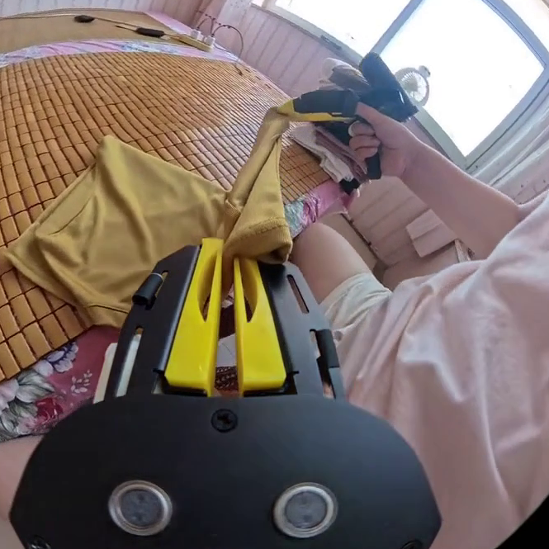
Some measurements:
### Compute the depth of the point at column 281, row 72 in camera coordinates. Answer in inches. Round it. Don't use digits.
seventy-one inches

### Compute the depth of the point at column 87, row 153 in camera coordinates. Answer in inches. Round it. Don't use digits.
sixteen inches

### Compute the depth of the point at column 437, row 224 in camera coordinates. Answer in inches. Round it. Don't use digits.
sixty-six inches

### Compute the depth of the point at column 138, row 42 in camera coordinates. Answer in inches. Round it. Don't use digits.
twenty-nine inches

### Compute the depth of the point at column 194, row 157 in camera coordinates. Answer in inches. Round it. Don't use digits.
twenty-four inches

